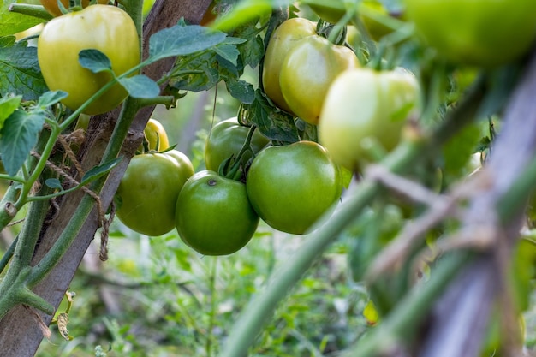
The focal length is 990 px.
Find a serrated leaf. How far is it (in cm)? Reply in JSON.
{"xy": [182, 41], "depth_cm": 60.9}
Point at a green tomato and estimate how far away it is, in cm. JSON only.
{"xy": [85, 37], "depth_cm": 62.5}
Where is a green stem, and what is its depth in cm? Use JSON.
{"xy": [86, 200], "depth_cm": 71.9}
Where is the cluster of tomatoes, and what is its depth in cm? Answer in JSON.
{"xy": [227, 194], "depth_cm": 77.7}
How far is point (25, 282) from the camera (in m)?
0.705
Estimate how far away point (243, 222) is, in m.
0.777
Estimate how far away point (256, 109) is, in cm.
74.9
